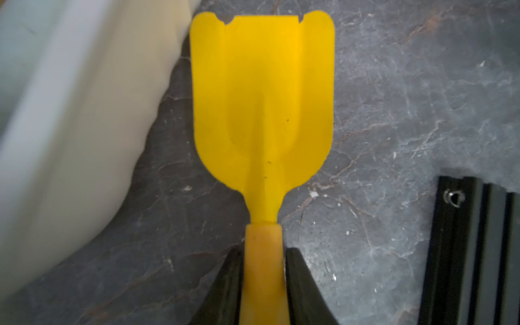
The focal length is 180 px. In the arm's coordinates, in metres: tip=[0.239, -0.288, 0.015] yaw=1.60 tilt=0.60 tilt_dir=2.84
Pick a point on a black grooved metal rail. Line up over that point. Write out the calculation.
Black grooved metal rail: pixel (475, 248)
Going straight down, the gripper lands at: (262, 259)
Gap right in the picture: about 0.127 m
Gap up in the picture: about 0.001 m
Picture right, in the arm's axes = (cos(yaw), sin(yaw)) = (cos(1.60), sin(1.60)) = (-0.029, 1.000)
Picture up, in the arm's axes = (-sin(yaw), cos(yaw)) = (-1.000, -0.029)
Move = gap right * picture right + gap up * picture up = 0.127 * (-0.029, 1.000) + 0.001 * (-1.000, -0.029) = (-0.005, 0.127) m
New position = tip + move = (0.239, -0.288) + (-0.005, 0.127) = (0.234, -0.161) m
Length of the move = sqrt((-0.005)^2 + 0.127^2) = 0.127 m
Lined up already (within 0.02 m)? 0.127 >= 0.02, so no
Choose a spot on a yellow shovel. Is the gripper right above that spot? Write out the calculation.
Yellow shovel: pixel (262, 98)
Going straight down, the gripper lands at: (262, 259)
Gap right in the picture: about 0.000 m
Gap up in the picture: about 0.082 m
Picture right, in the arm's axes = (cos(yaw), sin(yaw)) = (cos(1.60), sin(1.60)) = (-0.029, 1.000)
Picture up, in the arm's axes = (-sin(yaw), cos(yaw)) = (-1.000, -0.029)
Move = gap right * picture right + gap up * picture up = 0.000 * (-0.029, 1.000) + 0.082 * (-1.000, -0.029) = (-0.082, -0.002) m
New position = tip + move = (0.239, -0.288) + (-0.082, -0.002) = (0.157, -0.290) m
Length of the move = sqrt((-0.082)^2 + (-0.002)^2) = 0.082 m
Lined up (within 0.02 m)? 0.082 >= 0.02, so no
